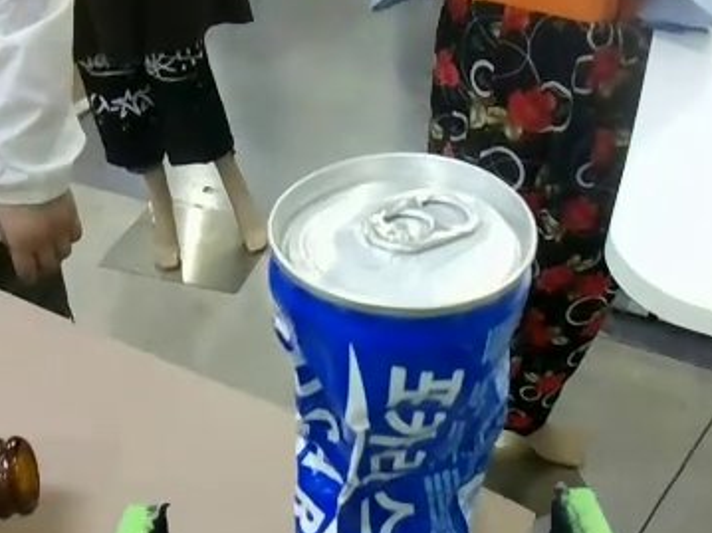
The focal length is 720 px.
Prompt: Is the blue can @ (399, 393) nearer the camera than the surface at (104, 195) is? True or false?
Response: true

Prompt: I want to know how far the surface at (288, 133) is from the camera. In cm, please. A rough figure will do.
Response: It's roughly 225 cm from the lens.

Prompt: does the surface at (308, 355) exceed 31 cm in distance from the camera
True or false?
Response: false

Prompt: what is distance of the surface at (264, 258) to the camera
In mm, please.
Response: Roughly 1737 mm from the viewpoint.

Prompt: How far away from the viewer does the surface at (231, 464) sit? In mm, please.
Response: Depth: 243 mm.

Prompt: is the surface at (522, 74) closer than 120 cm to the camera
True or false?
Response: true

